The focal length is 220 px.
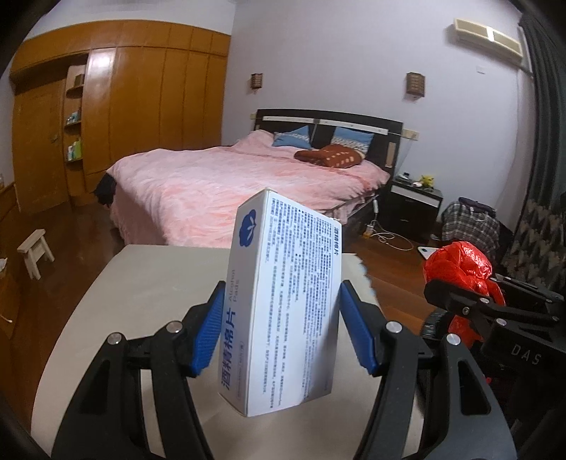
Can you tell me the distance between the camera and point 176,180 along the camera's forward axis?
0.74 meters

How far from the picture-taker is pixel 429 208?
1.55 meters

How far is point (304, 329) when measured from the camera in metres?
0.09

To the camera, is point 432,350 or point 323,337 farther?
point 323,337

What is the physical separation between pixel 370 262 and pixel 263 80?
9.160ft

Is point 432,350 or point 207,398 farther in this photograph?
point 207,398

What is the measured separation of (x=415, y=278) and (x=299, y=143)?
1759 mm

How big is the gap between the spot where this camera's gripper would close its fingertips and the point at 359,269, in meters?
0.38

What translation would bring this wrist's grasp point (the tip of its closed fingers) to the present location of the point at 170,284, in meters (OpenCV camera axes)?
(-0.214, 0.063, 0.230)

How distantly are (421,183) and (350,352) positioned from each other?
1968 millimetres

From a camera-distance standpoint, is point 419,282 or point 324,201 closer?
point 324,201

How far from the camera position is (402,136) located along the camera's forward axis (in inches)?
71.31

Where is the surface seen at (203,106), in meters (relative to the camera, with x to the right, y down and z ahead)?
(-1.293, -2.007, 2.881)

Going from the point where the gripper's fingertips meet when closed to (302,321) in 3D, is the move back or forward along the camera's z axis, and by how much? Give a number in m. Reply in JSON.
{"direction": "back", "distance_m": 0.038}

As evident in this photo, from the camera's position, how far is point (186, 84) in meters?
2.46

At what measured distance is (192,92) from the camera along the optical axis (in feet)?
8.55

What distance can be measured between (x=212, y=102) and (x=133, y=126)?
1.39 metres

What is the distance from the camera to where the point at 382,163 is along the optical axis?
6.406 ft

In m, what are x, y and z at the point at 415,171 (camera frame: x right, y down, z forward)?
(1.315, -0.617, 1.852)

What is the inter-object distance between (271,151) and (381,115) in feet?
4.03

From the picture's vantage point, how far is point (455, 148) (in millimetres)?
1502

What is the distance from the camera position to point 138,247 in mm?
453

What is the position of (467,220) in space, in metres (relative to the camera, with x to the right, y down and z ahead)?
(1.615, -0.109, 1.422)

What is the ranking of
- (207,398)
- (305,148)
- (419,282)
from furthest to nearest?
(305,148) > (419,282) > (207,398)

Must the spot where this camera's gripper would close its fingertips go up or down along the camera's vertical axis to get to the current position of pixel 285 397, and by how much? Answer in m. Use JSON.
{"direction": "down", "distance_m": 0.038}

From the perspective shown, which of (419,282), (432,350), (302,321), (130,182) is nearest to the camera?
(432,350)

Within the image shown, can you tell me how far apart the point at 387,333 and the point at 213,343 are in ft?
0.24
